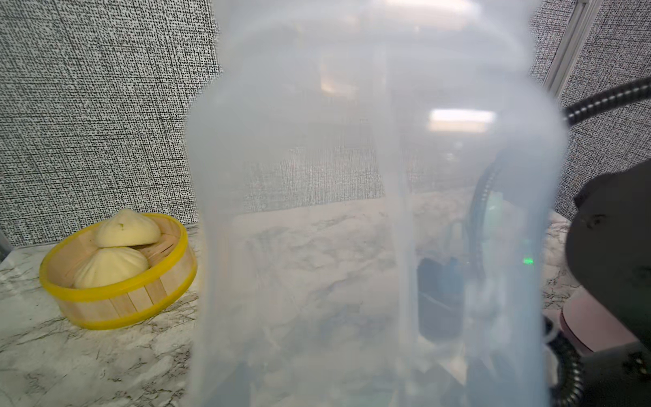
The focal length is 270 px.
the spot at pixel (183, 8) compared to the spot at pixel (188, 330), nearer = spot at pixel (188, 330)
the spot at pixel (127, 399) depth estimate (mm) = 303
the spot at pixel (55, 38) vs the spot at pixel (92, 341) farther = spot at pixel (55, 38)
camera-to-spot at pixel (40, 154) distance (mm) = 492
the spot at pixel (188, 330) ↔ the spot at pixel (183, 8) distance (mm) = 447
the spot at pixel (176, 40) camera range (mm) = 474
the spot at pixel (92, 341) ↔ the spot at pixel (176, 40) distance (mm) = 419
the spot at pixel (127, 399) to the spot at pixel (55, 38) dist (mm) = 462
